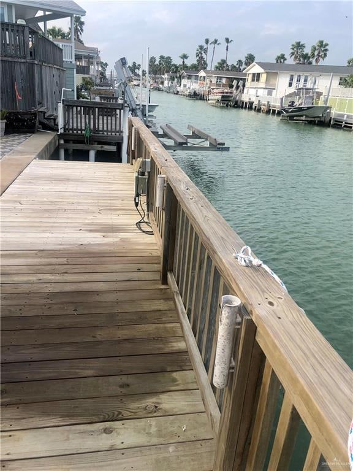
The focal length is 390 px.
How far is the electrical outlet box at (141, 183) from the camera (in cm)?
444.9
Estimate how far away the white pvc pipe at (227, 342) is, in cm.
124.7
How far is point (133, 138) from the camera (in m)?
6.70
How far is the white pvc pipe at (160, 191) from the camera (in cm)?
295.0
